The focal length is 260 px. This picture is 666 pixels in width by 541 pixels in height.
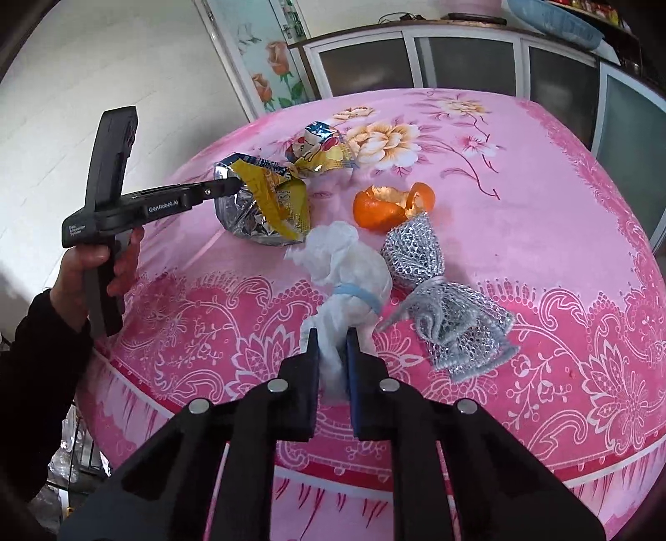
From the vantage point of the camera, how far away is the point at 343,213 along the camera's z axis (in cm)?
23.0

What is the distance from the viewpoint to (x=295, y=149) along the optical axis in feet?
0.83

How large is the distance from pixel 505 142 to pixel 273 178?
295mm

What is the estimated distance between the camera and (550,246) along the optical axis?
0.492ft

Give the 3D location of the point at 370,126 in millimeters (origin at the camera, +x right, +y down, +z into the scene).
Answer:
(56, -218, 340)

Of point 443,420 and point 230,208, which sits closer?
point 443,420

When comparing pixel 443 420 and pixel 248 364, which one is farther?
pixel 248 364

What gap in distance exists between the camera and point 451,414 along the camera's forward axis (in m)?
0.07

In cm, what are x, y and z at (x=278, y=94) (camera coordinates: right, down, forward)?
(-45.2, -145.2, 171.4)

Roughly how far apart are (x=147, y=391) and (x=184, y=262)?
0.481 ft

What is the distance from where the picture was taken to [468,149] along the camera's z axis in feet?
0.84

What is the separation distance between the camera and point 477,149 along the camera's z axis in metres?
0.25

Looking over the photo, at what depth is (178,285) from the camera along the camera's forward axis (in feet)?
0.76

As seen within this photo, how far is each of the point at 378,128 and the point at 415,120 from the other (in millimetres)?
62

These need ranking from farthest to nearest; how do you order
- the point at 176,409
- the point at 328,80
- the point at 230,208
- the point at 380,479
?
the point at 328,80 → the point at 230,208 → the point at 176,409 → the point at 380,479

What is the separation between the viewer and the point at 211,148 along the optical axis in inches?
19.79

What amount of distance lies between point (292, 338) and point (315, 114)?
0.46m
